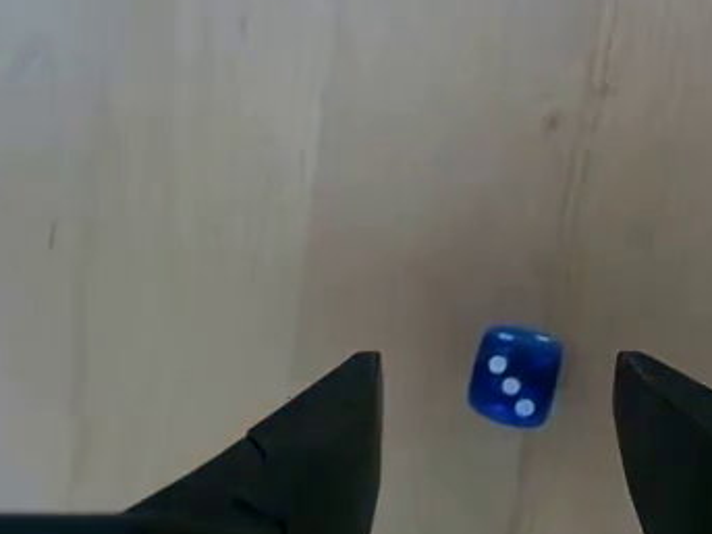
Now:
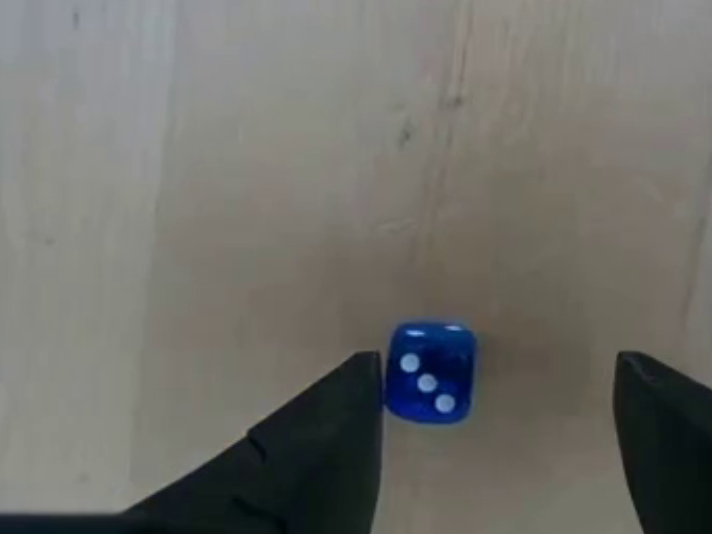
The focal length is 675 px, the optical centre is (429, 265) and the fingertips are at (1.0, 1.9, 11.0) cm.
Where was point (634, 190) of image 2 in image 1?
out of view
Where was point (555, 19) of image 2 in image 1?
[703, 5]
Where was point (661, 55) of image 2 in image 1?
out of view
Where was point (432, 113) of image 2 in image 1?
[579, 100]
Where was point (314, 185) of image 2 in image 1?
[460, 180]
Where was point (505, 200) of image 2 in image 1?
[648, 190]
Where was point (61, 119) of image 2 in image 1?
[226, 123]
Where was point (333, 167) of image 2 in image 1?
[479, 160]
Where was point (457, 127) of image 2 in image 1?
[604, 115]
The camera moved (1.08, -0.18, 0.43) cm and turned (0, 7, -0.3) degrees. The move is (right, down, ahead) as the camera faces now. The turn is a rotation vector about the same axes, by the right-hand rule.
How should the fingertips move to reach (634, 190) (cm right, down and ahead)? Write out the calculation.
Same point in image 1: out of view, so can't triangulate
Depth by eye ≈ 11.4 cm
Right of the camera = (x − centre x) × depth ÷ focal length = (634 − 429) × 11.4 ÷ 675 = 3.5 cm
Down from the camera = (y − centre y) × depth ÷ focal length = (190 − 265) × 11.4 ÷ 675 = -1.3 cm
Offset = (right, down, depth) − fingertips = (3.5, -1.3, 11.4) − (1.0, 1.9, 11.0) = (2.5, -3.2, 0.4) cm
If I closed now, would that point be between the fingertips? no
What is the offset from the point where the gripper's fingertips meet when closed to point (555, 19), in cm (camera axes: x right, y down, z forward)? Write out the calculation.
Same point in image 1: (703, 5)
Lens distortion: small
Without the rotation = (703, 5) rotated by (0, -7, 0.3) degrees = (612, 17)
Shift in x = 612 − 555 = 57 px
Pixels from centre = 612 − 429 = 183 px
Depth = (focal length × move right − pixels from centre × move ahead) ÷ shift = (675 × 1.08 − 183 × 0.43) ÷ 57 = (729 − 78.69) ÷ 57 = 650.31 ÷ 57 = 11.4 cm
Right of the camera = (x − centre x) × depth ÷ focal length = (555 − 429) × 11.4 ÷ 675 = 2.1 cm
Down from the camera = (y − centre y) × depth ÷ focal length = (19 − 265) × 11.4 ÷ 675 = -4.2 cm
Offset = (right, down, depth) − fingertips = (2.1, -4.2, 11.4) − (1.0, 1.9, 11.0) = (1.1, -6.1, 0.4) cm
If I closed now, would that point be between the fingertips? no
